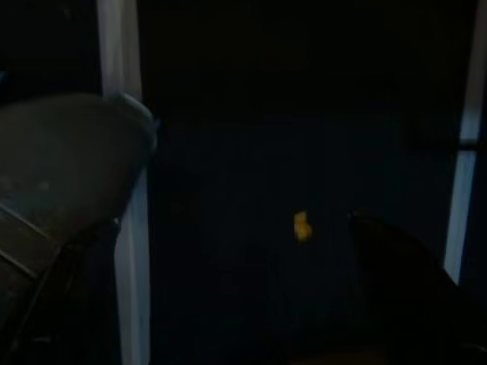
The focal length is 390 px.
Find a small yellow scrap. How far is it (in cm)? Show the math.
Position in the image: (300, 225)
Edges: (303, 211), (303, 242)
Size in the image = 242 - 211 = 31 px
Physical size ≈ 6.0 cm
Depth = focal length * physical size / size in the image = 390 * 6.0 / 31 = 75.5 cm
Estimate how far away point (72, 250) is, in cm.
8.7
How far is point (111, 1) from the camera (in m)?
0.57
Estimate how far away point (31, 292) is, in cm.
7.6
